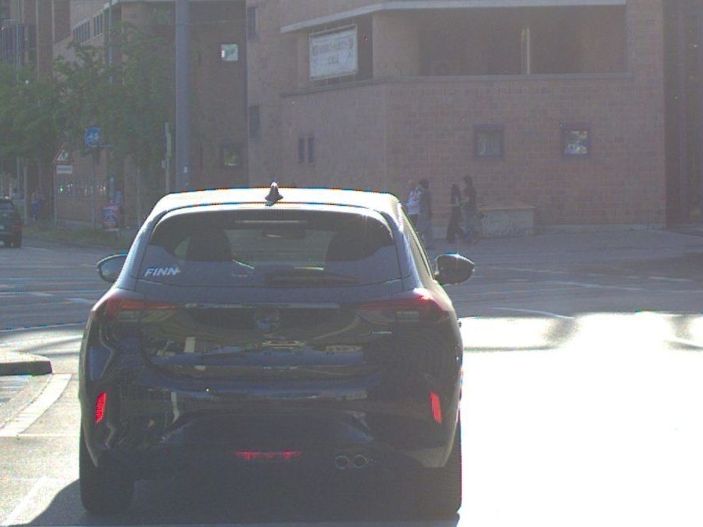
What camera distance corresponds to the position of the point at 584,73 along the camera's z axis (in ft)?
244

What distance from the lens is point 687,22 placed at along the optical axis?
2927 inches

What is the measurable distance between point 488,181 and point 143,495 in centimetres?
6323

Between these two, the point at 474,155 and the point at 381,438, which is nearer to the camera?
the point at 381,438

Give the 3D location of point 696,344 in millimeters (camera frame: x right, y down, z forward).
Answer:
(3173, 741, 24771)

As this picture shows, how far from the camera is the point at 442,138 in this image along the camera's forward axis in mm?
74682

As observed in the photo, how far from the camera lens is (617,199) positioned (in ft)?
245

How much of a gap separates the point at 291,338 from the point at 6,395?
810 centimetres

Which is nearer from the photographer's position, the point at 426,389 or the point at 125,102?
the point at 426,389

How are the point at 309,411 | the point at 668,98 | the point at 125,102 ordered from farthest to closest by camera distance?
1. the point at 125,102
2. the point at 668,98
3. the point at 309,411

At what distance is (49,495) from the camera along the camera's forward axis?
1272 cm

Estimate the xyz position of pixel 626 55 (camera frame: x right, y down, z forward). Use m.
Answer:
(7.82, -5.88, 76.49)

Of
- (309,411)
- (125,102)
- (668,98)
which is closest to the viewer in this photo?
(309,411)

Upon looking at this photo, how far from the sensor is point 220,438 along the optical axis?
1083 cm

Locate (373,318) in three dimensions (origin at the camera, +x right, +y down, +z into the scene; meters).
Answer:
(0.09, 0.23, 11.35)

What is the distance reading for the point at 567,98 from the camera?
7449 centimetres

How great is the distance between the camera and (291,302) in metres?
11.3

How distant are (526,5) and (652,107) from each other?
4.50m

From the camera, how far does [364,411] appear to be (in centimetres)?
1122

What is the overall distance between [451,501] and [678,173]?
63.5m

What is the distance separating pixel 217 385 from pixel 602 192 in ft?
209

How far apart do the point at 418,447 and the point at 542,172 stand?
63.5m
